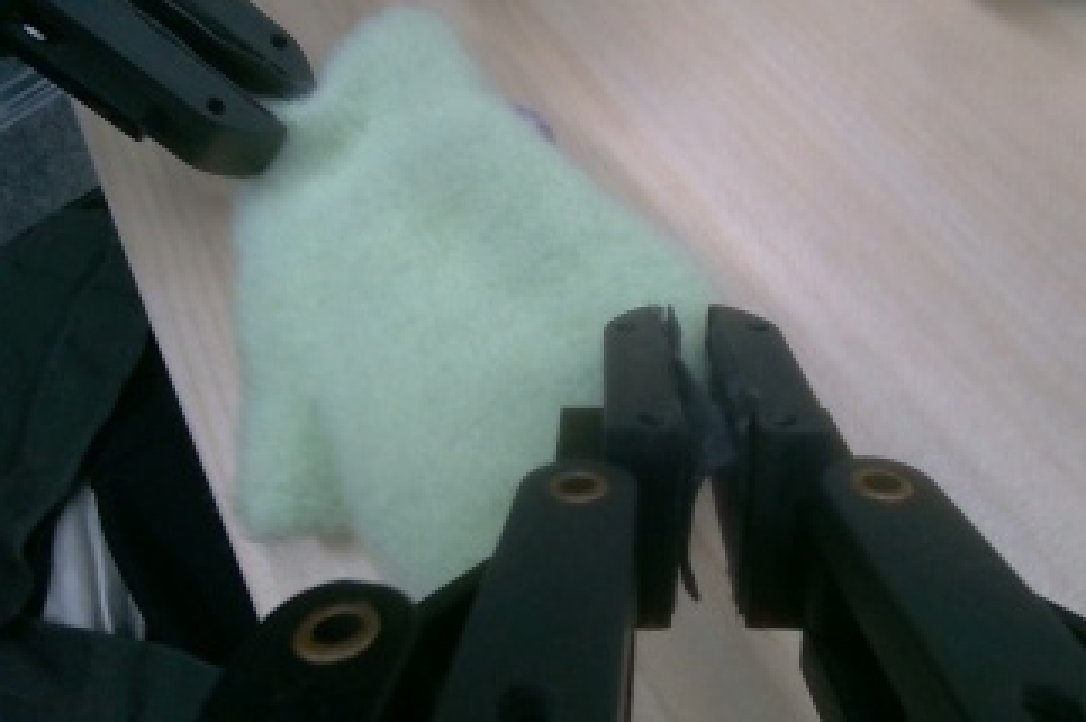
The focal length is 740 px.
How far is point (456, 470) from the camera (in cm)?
9.8
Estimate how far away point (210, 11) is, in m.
0.15
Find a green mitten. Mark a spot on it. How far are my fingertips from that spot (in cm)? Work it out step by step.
Where the fingertips would meet: at (673, 359), depth ≈ 11.2 cm
Green mitten: at (446, 261), depth ≈ 12.2 cm
Forward = object depth - fingertip depth = 12.2 - 11.2 = 1.0 cm
Right of the fingertips ≈ -3.7 cm
Down from the fingertips ≈ -1.6 cm
Straight-line distance = √(forward² + right² + down²) = √(1.0² + (-3.7)² + (-1.6)²) = 4.2 cm
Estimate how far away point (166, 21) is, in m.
0.15
